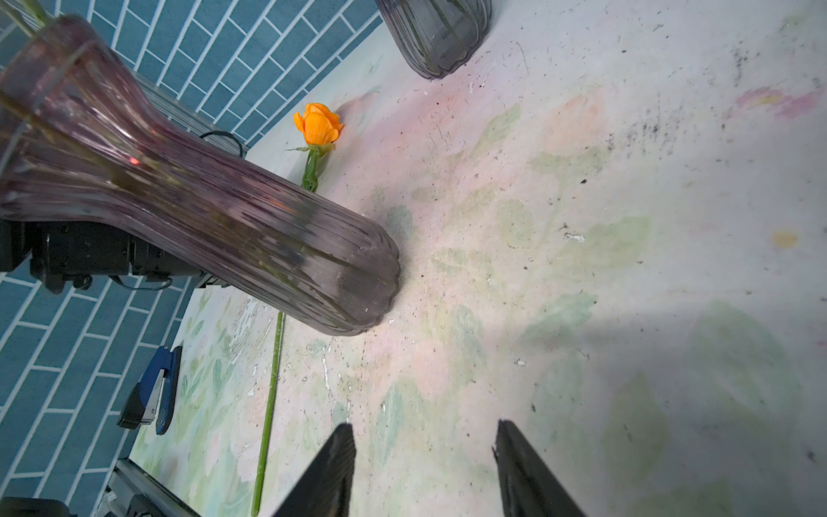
1. tcp to the vase at [96, 160] along the approach axis, how far
Use inches. Format: JSON
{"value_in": 3.1}
2. What's the horizontal offset of the vase at [96, 160] from the tool tip in this view? Use inches. Format: JSON Count left as positive.
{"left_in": 5.7}
